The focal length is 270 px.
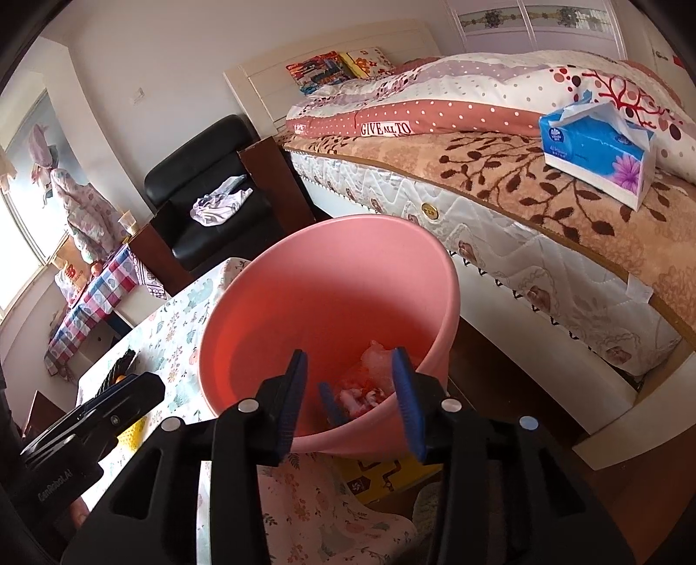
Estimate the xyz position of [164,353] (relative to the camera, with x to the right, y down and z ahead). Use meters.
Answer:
(-0.257, 0.093, 0.300)

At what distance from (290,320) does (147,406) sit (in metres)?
0.214

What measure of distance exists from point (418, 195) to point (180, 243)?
46.05 inches

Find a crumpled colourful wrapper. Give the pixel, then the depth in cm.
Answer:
(357, 393), 31.8 cm

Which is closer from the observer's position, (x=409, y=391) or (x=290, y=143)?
(x=409, y=391)

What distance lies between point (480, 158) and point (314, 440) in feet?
1.263

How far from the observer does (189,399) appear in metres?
0.223

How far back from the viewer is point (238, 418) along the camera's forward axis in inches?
2.70

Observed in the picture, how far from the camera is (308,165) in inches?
40.21

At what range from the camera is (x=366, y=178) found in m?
0.630

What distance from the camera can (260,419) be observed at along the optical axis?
7.3 centimetres

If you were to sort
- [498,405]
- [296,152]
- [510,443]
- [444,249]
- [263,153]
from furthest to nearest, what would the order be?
[263,153] → [296,152] → [498,405] → [444,249] → [510,443]

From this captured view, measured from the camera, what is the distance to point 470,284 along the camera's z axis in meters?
0.495

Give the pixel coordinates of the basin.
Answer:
(326, 283)

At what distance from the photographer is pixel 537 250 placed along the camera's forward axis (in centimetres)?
28.2

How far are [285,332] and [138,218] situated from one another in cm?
187.5

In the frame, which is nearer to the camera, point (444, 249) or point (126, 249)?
point (444, 249)

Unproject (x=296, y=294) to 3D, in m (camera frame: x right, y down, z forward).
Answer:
(-0.061, 0.009, 0.307)

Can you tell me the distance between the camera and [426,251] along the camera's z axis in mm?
207
